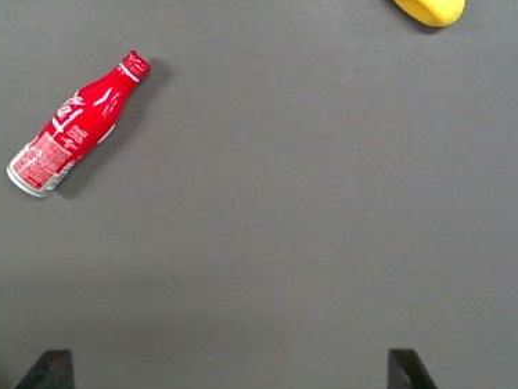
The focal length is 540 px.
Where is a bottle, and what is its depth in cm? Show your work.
Position in the image: (83, 121)
Edges: (18, 187), (144, 60)
Apparent size = √((144 − 18)² + (187 − 60)²) = 179 px
Real size ≈ 19.0 cm
Depth = focal length × real size / apparent size = 540 × 19.0 / 179 = 57.3 cm
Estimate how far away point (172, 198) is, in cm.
61.3
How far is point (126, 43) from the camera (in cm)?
59.4
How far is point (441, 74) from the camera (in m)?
0.588
